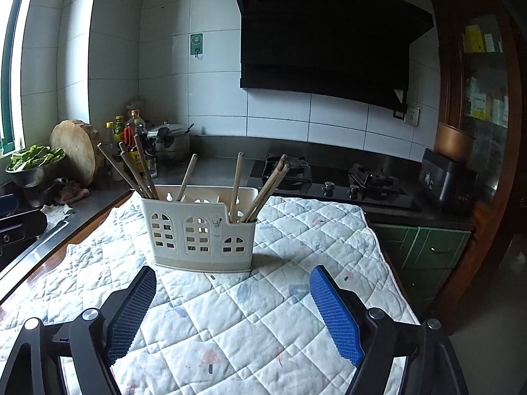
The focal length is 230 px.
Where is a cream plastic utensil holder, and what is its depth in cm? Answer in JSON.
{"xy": [191, 233], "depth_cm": 37.5}
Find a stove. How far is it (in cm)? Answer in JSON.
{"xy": [380, 194], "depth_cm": 81.9}
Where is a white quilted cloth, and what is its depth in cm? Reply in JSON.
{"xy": [228, 354], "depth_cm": 26.1}
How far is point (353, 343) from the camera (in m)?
0.062
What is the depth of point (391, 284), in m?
0.353
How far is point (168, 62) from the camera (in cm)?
106.3
